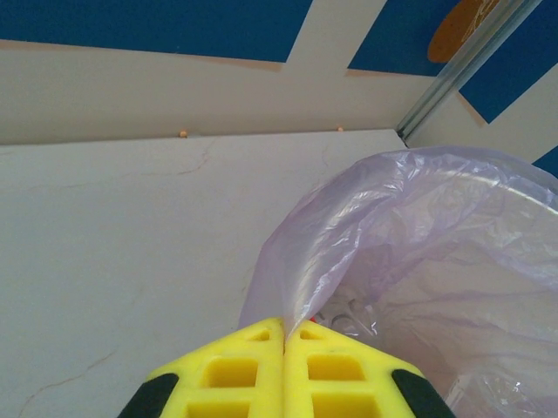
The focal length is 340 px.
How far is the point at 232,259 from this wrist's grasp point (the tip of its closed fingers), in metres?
0.354

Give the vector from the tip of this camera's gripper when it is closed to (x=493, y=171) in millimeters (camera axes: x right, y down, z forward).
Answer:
(83, -49, 40)

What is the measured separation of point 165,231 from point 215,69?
0.235 metres

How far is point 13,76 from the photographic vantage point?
1.232 feet

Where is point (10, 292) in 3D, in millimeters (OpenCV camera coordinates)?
(-263, 82, 332)

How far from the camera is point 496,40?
63.3cm

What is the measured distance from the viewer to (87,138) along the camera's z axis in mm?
483

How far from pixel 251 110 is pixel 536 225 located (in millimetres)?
490

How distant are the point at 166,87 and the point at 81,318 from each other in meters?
0.308

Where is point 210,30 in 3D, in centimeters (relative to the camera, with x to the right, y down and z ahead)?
(-8.7, -22.4, 42.8)

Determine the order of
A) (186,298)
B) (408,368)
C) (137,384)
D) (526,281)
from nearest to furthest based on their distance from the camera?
(408,368) < (526,281) < (137,384) < (186,298)

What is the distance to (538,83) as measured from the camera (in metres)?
0.595

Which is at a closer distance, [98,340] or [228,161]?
[98,340]

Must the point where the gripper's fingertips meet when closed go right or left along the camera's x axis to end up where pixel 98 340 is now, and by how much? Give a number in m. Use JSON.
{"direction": "left", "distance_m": 0.180}

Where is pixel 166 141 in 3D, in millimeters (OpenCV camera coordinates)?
(-169, -100, 513)

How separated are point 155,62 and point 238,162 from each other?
7.19 inches

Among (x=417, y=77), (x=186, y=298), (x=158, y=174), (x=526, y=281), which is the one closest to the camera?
(x=526, y=281)

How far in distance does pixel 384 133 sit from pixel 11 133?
65.5 cm

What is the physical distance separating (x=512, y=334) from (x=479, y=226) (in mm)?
60

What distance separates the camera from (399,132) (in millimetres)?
808

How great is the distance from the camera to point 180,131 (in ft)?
1.790

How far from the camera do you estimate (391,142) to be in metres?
0.740

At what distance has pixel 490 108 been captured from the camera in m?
0.663

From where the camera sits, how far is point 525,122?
61.9 centimetres

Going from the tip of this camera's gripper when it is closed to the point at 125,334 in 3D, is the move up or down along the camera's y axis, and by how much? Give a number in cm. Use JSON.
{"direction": "down", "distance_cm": 9.4}

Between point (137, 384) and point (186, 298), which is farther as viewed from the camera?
point (186, 298)
